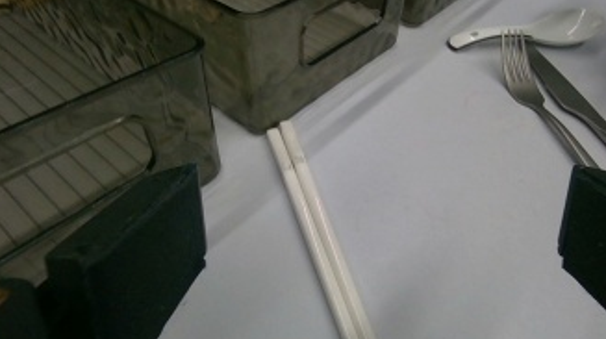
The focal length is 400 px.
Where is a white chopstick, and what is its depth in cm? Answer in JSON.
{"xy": [358, 338], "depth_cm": 16.3}
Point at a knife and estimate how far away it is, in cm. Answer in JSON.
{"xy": [568, 97], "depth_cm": 27.8}
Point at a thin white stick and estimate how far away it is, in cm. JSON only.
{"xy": [323, 226], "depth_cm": 19.6}
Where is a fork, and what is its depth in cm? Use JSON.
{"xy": [519, 78], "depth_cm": 29.1}
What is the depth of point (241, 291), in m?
0.173
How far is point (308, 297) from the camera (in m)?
0.174
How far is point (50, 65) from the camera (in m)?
0.263
